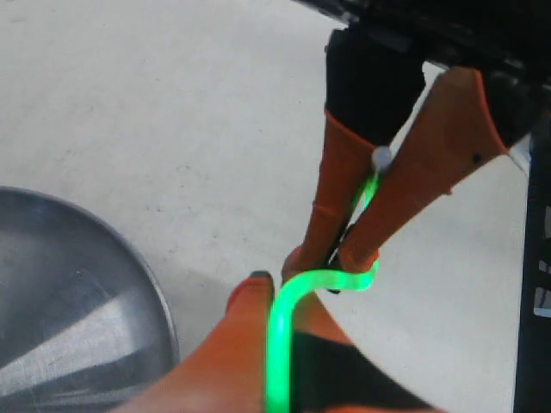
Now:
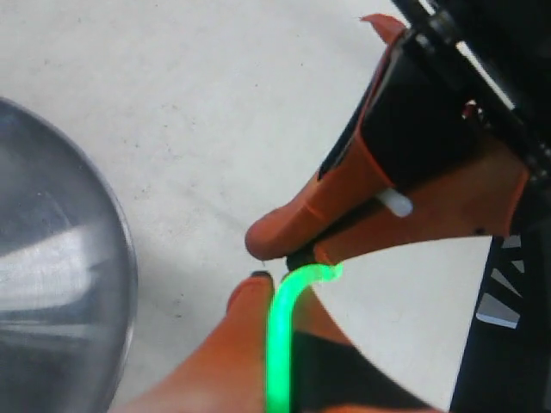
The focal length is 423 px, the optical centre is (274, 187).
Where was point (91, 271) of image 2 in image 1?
[133, 336]
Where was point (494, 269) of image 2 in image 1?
[540, 262]
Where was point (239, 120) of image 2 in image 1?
[250, 166]
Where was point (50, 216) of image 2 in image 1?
[90, 291]
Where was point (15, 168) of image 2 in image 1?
[53, 253]
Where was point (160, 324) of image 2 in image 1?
hidden
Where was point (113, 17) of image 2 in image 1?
[120, 98]
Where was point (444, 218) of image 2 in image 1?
moved
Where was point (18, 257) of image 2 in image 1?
[66, 335]
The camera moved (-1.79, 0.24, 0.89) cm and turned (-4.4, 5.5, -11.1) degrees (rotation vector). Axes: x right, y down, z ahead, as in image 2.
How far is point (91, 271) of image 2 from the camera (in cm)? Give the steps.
Same point in image 1: (133, 336)
Lens distortion: small
Without the rotation = (133, 336) rotated by (4.4, -5.5, 11.1) degrees = (66, 272)
Shift in x = 66 - 91 = -25 px
Pixels from centre = 66 - 274 = -208 px
Depth = (focal length * move right - pixels from centre * move ahead) / shift = (423 * (-1.79) - (-208) * 0.89) / (-25) = (-757.17 - (-185.12)) / (-25) = -572.05 / (-25) = 22.9 cm
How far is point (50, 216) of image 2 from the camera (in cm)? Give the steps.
Same point in image 1: (90, 291)
Lens distortion: small
Without the rotation = (90, 291) rotated by (4.4, -5.5, 11.1) degrees = (28, 219)
Shift in x = 28 - 50 = -22 px
Pixels from centre = 28 - 274 = -246 px
Depth = (focal length * move right - pixels from centre * move ahead) / shift = (423 * (-1.79) - (-246) * 0.89) / (-22) = (-757.17 - (-218.94)) / (-22) = -538.23 / (-22) = 24.5 cm
